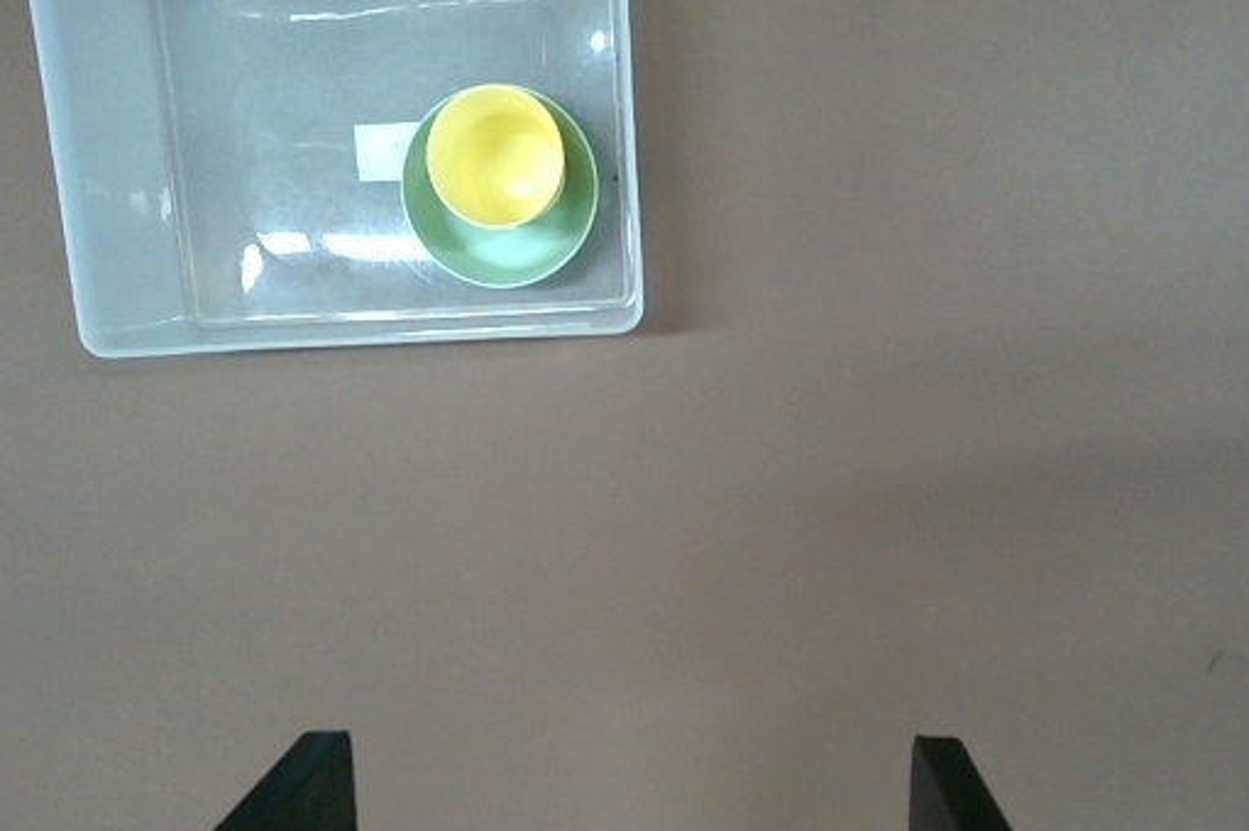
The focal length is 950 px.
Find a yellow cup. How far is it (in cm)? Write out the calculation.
Position in the image: (497, 150)
Opposite edges: (494, 84), (494, 228)
Apparent size = 228 - 84 = 144 px
True size ≈ 8.0 cm
Depth = focal length · true size / apparent size = 950 · 8.0 / 144 = 52.8 cm
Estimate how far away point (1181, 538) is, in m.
0.643
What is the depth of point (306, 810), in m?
0.133
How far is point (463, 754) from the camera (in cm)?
67.4
